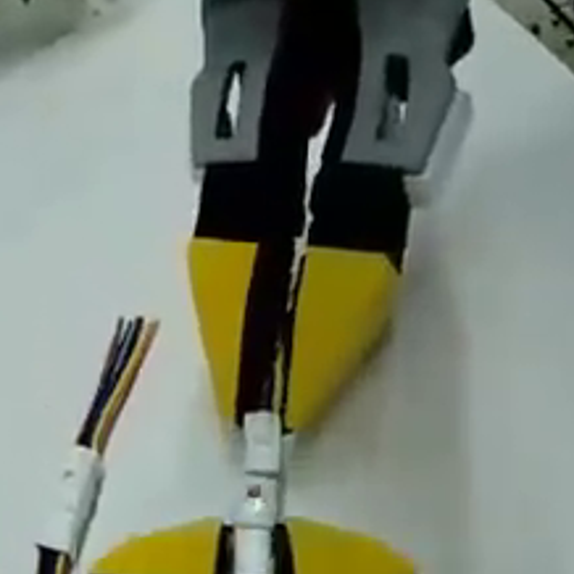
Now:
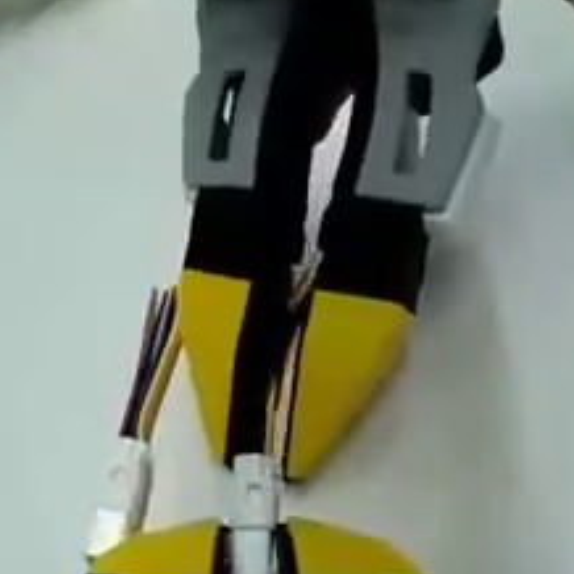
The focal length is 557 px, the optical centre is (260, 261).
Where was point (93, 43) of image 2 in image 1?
[94, 76]
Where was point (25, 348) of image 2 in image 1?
[8, 350]
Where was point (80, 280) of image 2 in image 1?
[63, 291]
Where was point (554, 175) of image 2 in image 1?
[518, 207]
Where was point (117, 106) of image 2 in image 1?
[111, 136]
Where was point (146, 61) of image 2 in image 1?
[141, 95]
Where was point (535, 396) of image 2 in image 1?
[481, 408]
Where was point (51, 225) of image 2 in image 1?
[41, 241]
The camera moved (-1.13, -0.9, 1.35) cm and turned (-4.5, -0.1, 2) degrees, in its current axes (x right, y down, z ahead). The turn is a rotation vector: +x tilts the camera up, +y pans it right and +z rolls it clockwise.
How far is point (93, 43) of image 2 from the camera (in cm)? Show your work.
Match in image 1: (94, 76)
Lens distortion: too large to triangulate
Depth ≈ 41.1 cm
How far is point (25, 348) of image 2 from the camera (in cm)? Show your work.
Match in image 1: (8, 350)
Lens distortion: too large to triangulate
Depth ≈ 17.9 cm
